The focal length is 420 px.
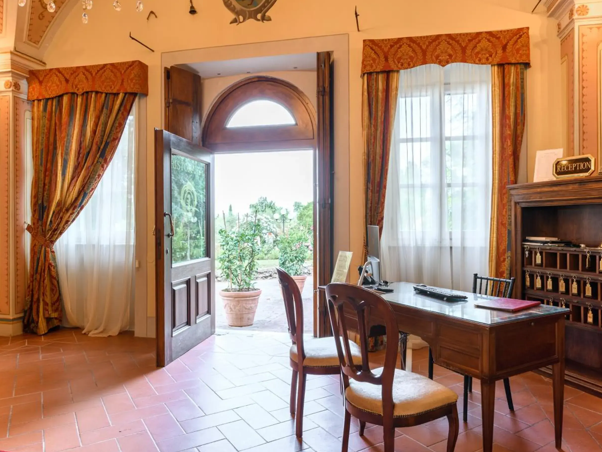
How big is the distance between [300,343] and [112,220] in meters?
3.32

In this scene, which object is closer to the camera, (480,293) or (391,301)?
(391,301)

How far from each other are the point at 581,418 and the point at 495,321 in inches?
52.5

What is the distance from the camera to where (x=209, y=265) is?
4901 mm

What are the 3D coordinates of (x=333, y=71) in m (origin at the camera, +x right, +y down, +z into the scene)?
(0.34, -1.61, 4.38)

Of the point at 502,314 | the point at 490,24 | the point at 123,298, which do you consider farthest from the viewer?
the point at 123,298

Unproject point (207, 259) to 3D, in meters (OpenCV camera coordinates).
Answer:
(-1.07, 0.37, 4.88)

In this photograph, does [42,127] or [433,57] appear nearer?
[433,57]

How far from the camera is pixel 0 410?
119 inches

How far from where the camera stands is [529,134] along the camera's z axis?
397 cm

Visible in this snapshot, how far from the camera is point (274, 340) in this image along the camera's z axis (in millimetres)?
4709

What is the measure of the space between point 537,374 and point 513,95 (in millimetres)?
2503

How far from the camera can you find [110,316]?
5046 mm

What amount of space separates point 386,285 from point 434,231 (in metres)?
1.34

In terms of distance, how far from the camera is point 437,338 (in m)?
2.29

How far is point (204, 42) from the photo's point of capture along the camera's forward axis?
468cm

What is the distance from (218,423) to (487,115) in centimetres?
352

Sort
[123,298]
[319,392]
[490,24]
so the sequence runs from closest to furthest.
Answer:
[319,392]
[490,24]
[123,298]

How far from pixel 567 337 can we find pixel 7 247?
5.87 meters

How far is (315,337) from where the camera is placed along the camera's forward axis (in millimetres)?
4064

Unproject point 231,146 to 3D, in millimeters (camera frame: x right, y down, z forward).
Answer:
(-847, -971, 5176)

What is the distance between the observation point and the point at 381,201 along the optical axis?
415 cm

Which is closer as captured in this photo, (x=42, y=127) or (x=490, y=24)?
(x=490, y=24)
